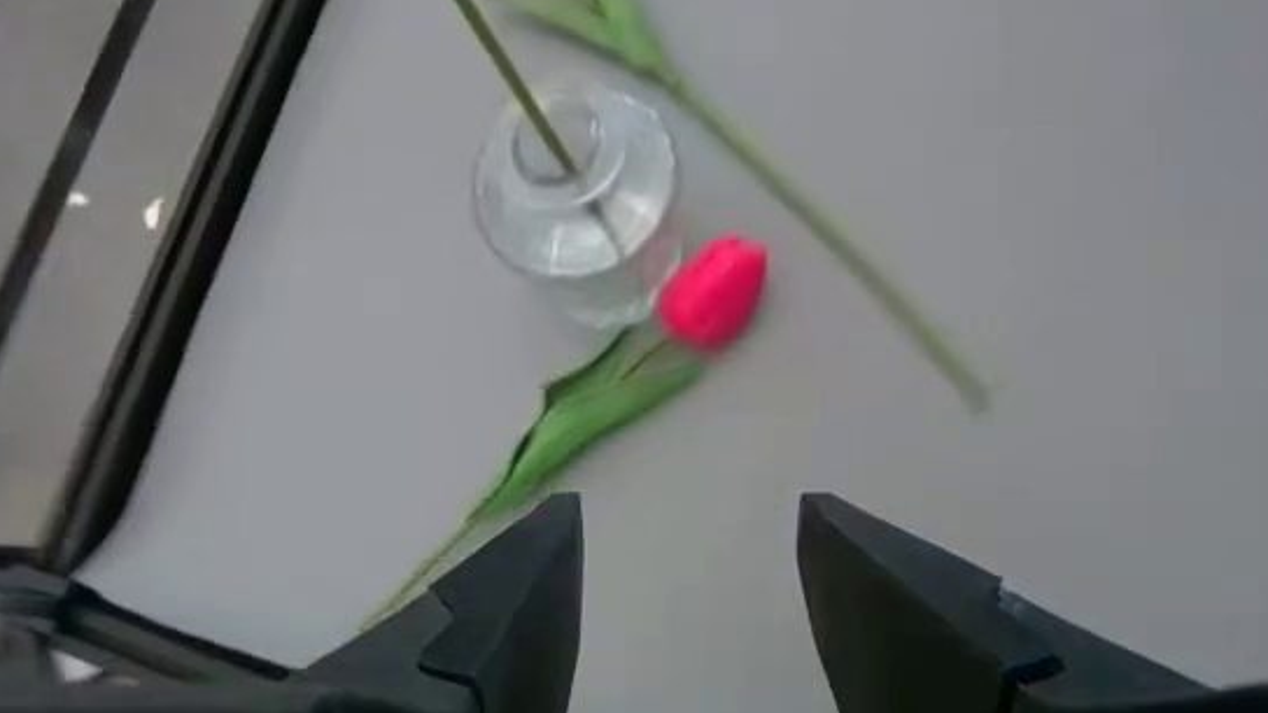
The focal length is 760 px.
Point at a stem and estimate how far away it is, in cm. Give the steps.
Pixel: (840, 243)
Edge pixels: (681, 77), (989, 404)
Apparent span = √((989 − 681)² + (404 − 77)²) = 449 px
Real span ≈ 18.9 cm
Depth = focal length × real span / apparent span = 760 × 18.9 / 449 = 32.0 cm
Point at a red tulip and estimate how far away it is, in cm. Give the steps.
Pixel: (709, 294)
Edge pixels: (687, 342), (739, 238)
Apparent span = √((739 − 687)² + (342 − 238)²) = 116 px
Real span ≈ 4.5 cm
Depth = focal length × real span / apparent span = 760 × 4.5 / 116 = 29.5 cm
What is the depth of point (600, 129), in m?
0.245
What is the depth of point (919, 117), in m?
0.313
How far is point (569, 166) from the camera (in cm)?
23.8
